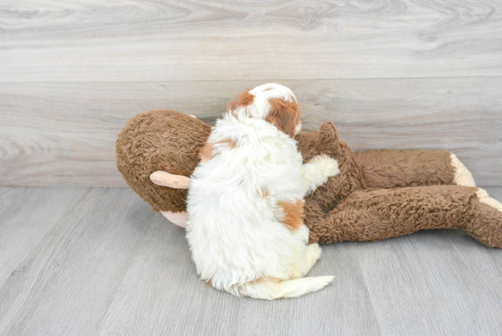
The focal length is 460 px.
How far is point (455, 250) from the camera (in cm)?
68.9
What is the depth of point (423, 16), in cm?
72.3
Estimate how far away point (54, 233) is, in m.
0.779
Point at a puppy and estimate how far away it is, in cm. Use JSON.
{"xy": [255, 200], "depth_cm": 60.8}
